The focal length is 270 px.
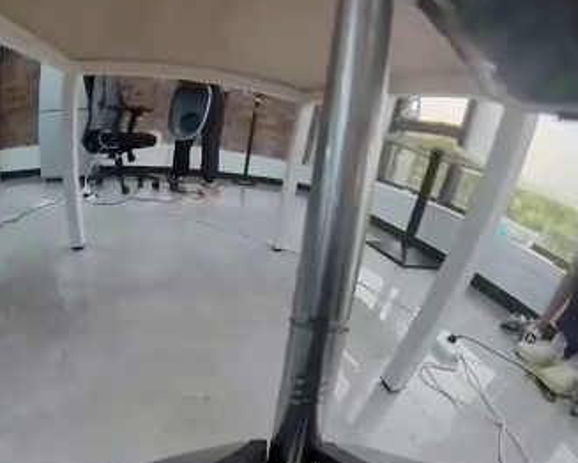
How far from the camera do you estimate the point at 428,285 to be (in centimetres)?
138.2

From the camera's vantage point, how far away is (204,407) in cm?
41.5

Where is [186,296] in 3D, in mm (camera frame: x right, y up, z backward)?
(-320, -188, -781)

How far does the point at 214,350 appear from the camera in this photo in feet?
1.883

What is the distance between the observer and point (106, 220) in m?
1.338

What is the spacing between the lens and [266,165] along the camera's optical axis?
3.728 meters

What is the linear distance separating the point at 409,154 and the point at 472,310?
199.6cm

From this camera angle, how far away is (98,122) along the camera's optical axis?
1.815m

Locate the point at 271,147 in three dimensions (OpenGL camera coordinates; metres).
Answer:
(-0.227, 1.113, -3.650)

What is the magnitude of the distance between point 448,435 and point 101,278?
110.9cm

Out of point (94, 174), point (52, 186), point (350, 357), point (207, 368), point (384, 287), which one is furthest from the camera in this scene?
point (94, 174)

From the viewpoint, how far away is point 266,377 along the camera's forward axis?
52.4 cm

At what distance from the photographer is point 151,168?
3.148 meters

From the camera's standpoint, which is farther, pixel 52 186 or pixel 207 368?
pixel 52 186

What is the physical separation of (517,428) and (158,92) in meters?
3.888

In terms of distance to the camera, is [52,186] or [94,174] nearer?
[52,186]

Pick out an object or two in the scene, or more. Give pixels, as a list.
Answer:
- handle (334, 223)

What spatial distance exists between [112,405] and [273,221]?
1.533 m
